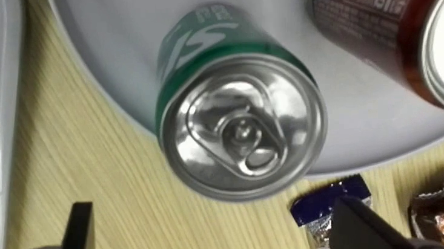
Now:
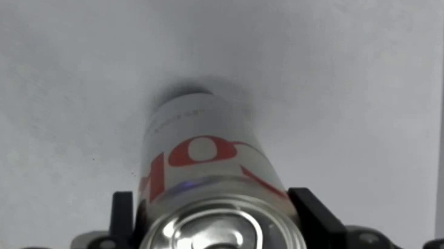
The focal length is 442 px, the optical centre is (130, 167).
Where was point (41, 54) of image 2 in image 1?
out of view
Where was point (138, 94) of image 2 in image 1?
out of view
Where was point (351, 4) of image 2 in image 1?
out of view
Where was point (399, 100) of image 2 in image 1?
out of view
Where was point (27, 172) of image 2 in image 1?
out of view
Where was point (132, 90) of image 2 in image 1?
out of view
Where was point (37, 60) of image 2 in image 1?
out of view
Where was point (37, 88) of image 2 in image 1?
out of view
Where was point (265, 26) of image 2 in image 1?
out of view
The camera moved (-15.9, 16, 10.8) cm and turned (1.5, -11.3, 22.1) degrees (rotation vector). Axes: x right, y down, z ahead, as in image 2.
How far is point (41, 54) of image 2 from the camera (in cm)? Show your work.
Same point in image 1: out of view, so can't triangulate
Depth by eye ≈ 23.1 cm
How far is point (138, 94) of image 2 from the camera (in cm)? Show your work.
Same point in image 1: out of view, so can't triangulate
Depth by eye ≈ 23.7 cm
